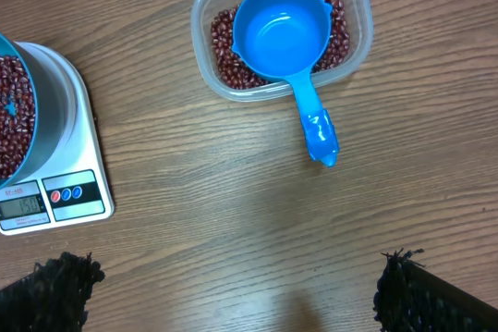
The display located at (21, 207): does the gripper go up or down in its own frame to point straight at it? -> down
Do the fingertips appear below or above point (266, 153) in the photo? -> below
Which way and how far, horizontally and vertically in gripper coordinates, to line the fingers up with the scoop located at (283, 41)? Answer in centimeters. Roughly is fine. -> right by 4, then up by 6
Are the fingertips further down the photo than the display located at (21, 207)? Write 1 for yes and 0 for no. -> 1
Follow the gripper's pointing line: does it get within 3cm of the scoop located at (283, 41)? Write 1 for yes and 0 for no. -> 0
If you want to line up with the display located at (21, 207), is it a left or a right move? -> left
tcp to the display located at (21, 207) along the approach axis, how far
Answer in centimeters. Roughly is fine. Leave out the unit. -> 23
